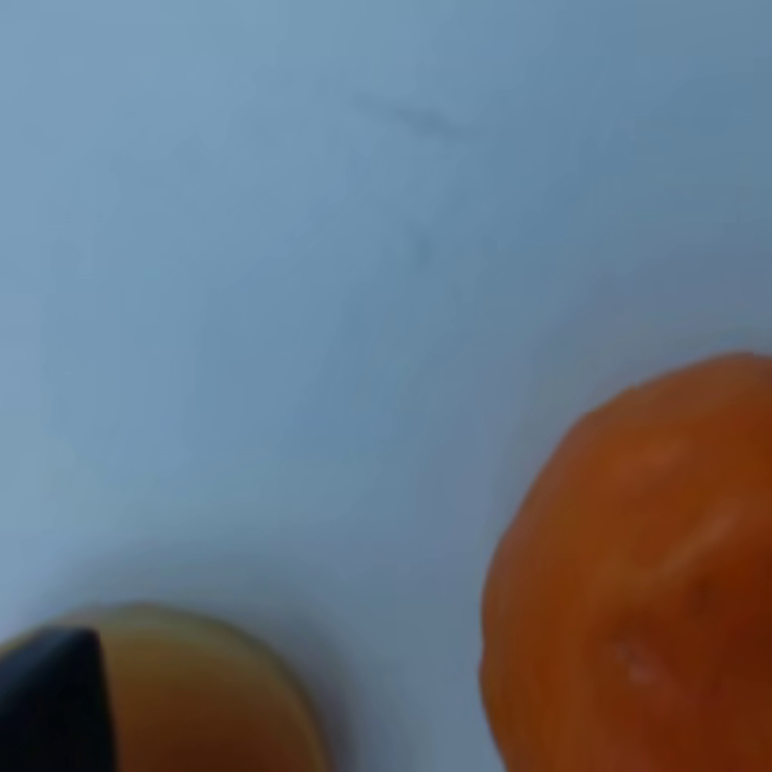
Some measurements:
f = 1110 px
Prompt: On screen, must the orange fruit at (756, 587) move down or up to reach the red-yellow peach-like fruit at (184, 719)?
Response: down

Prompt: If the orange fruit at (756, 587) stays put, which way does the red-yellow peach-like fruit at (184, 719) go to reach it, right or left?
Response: right

